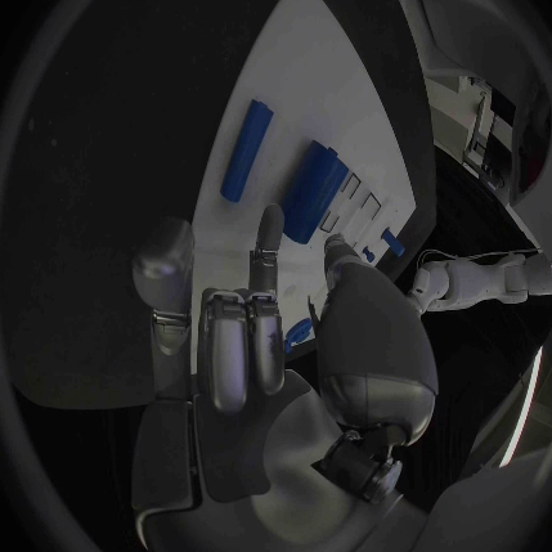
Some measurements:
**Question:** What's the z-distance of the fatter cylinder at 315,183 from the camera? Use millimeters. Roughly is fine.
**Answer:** Close to 112 millimeters.

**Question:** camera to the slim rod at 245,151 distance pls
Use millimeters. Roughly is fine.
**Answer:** It's roughly 88 millimeters from the lens.

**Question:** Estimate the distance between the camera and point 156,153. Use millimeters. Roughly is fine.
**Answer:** 79 millimeters from the camera.

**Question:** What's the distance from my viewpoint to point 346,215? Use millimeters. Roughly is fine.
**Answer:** About 174 millimeters.

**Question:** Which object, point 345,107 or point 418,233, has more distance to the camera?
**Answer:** The more distant is point 418,233.

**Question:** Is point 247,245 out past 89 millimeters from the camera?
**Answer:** yep

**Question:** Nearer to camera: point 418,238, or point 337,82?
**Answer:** point 337,82

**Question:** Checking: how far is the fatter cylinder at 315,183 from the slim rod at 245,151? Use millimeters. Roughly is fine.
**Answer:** Estimated: 51 millimeters.

